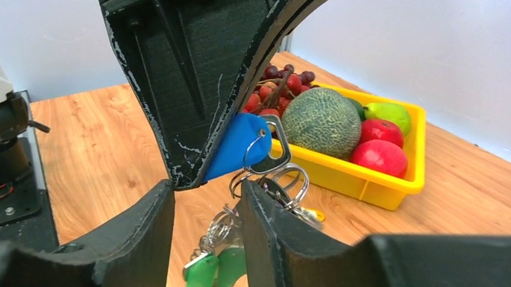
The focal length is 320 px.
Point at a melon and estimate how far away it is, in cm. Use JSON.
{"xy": [320, 117], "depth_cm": 45.2}
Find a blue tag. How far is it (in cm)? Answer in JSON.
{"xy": [248, 125], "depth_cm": 13.3}
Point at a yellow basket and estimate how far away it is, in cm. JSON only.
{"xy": [375, 188], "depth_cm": 43.5}
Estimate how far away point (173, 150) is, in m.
0.139
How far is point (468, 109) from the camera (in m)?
0.603
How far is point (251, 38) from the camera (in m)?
0.120
